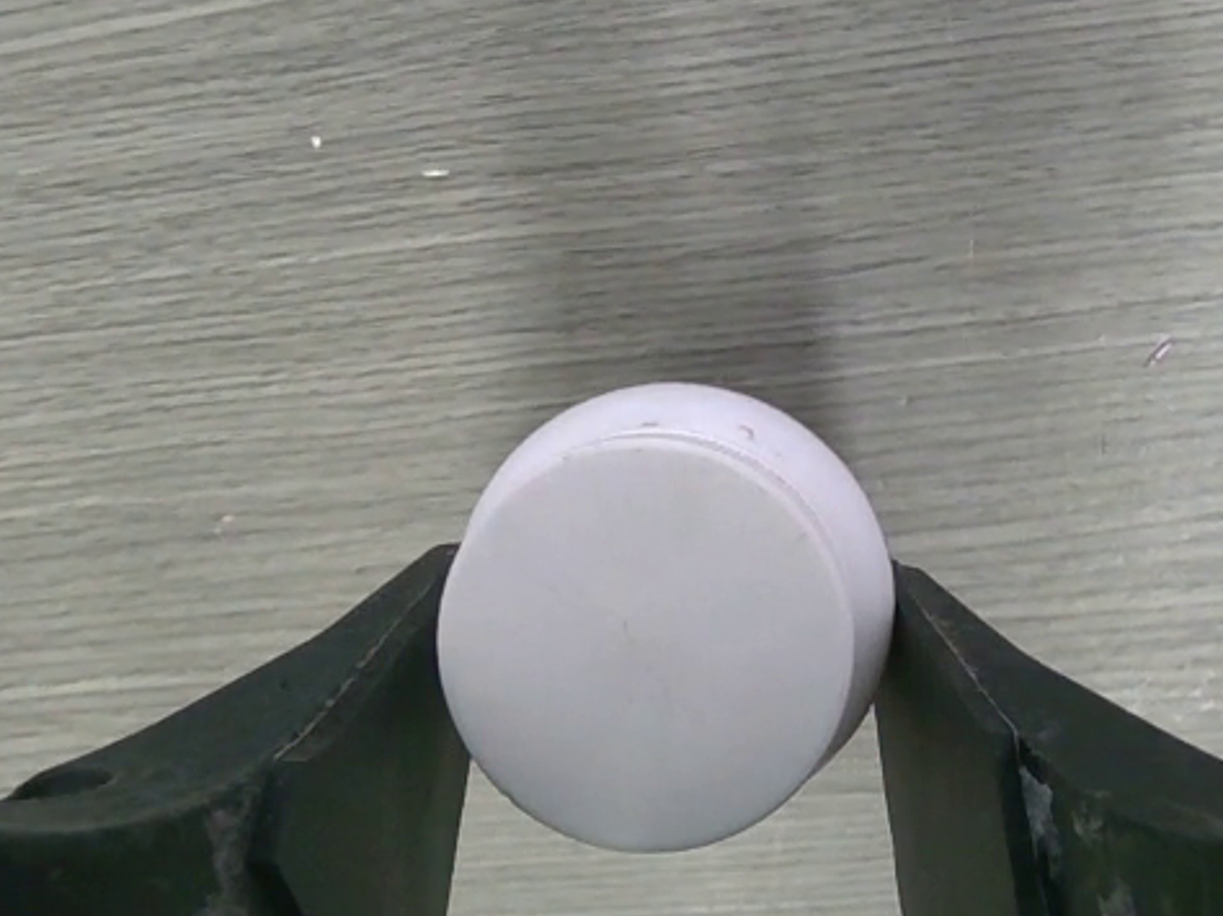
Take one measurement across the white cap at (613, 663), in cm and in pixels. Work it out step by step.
Physical size ≈ 5.0 cm
Endpoints: (494, 783), (827, 449)
Apparent size = √((827 - 494)² + (783 - 449)²) = 472 px
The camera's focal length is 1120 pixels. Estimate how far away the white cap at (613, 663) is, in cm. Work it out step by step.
Distance from the camera = focal length × physical size / apparent size = 1120 × 5.0 / 472 = 11.9 cm
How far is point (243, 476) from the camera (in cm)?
20.6
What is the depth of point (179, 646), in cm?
21.3
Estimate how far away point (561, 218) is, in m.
0.192
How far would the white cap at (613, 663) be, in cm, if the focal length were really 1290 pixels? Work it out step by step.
Distance from the camera = focal length × physical size / apparent size = 1290 × 5.0 / 472 = 13.7 cm
